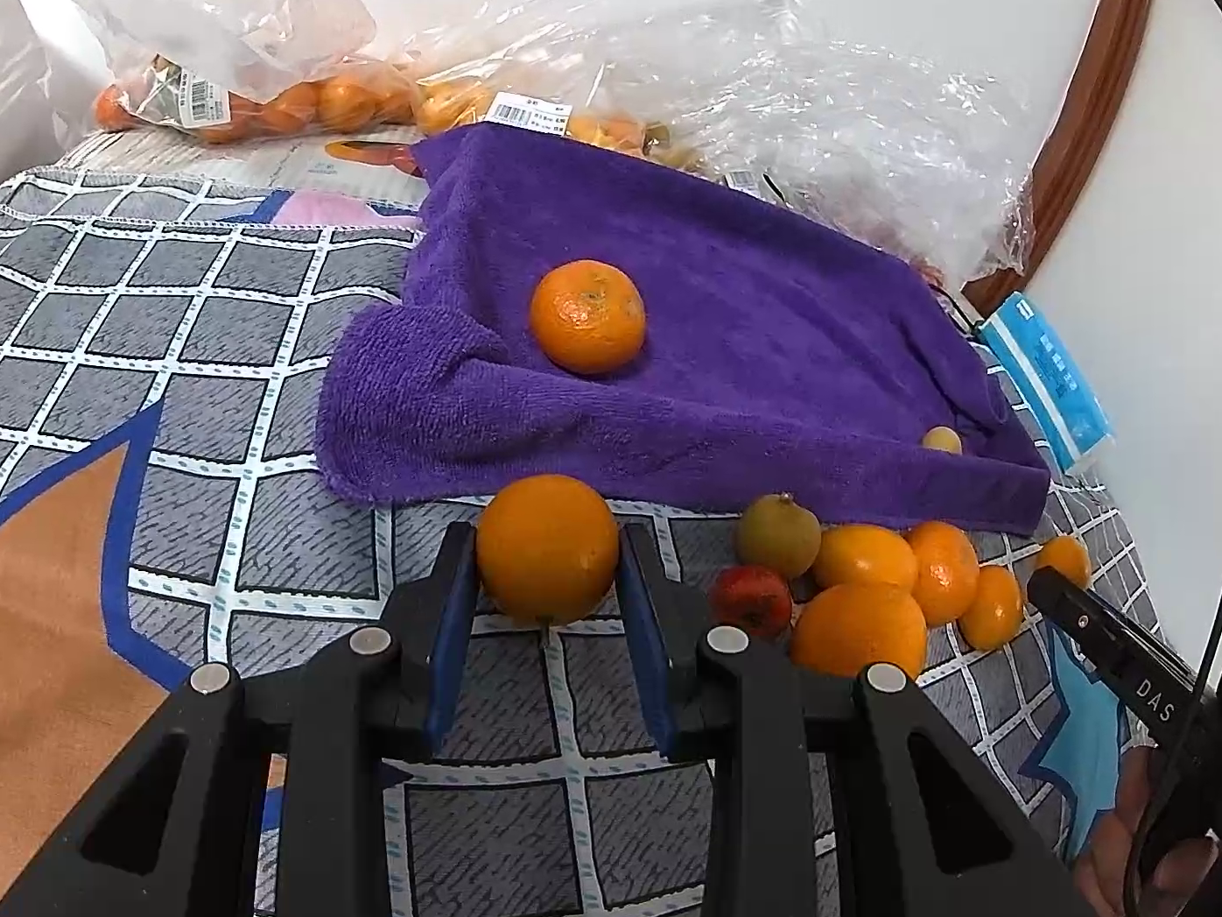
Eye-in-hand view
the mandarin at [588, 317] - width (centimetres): 3.9
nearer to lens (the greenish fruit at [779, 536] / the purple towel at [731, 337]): greenish fruit
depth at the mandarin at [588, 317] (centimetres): 17.6
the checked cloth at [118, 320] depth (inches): 6.0
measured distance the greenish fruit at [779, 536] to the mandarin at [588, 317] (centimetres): 9.2
